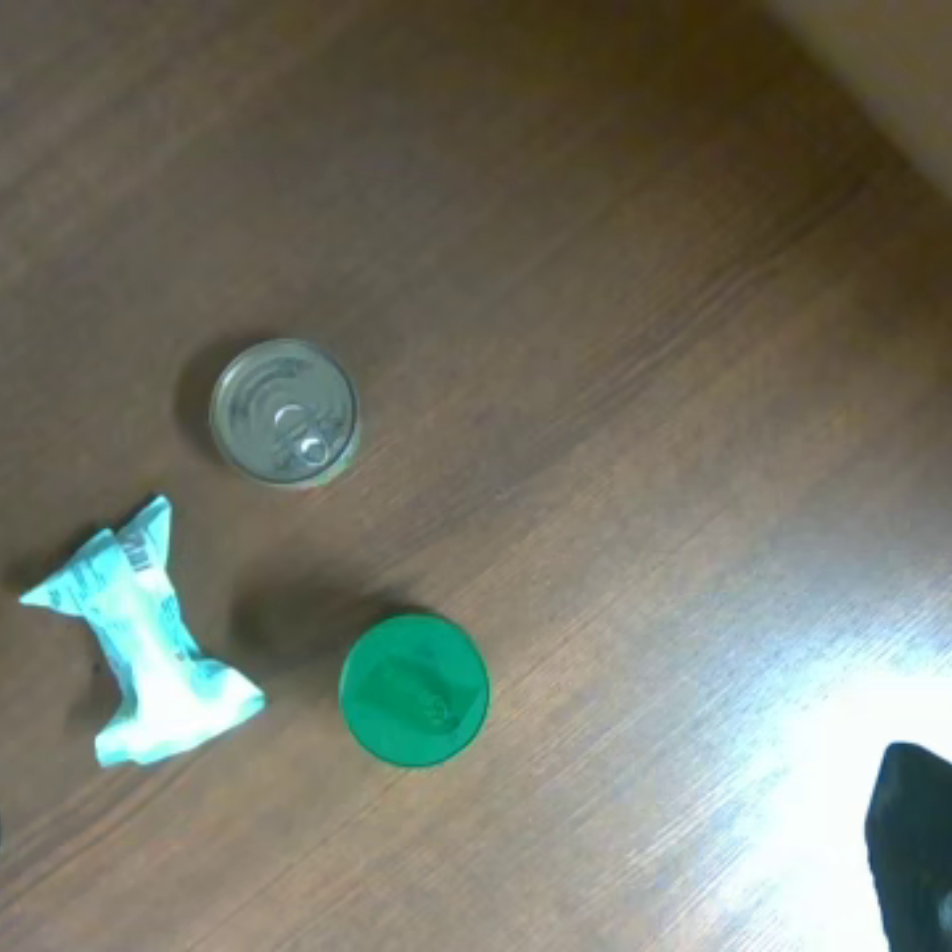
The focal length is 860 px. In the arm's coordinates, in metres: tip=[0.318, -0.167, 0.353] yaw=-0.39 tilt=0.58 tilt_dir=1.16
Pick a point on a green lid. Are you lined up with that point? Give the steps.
Green lid: pixel (419, 683)
Going straight down, the gripper lands at: (429, 654)
Error right in the image ≈ -0.004 m
Error up in the image ≈ -0.011 m
Image right, in the arm's axes = (cos(yaw), sin(yaw)) = (cos(-0.39), sin(-0.39)) = (0.925, -0.380)
Image up, in the arm's axes = (-sin(yaw), cos(yaw)) = (0.380, 0.925)
Move = error right * image right + error up * image up = -0.004 * (0.925, -0.380) + (-0.011) * (0.380, 0.925) = (-0.008, -0.009) m
Target = tip + move = (0.318, -0.167) + (-0.008, -0.009) = (0.310, -0.176) m
Distance to move = sqrt((-0.008)^2 + (-0.009)^2) = 0.012 m
Lined up (within 0.02 m)? 0.012 < 0.02, so yes
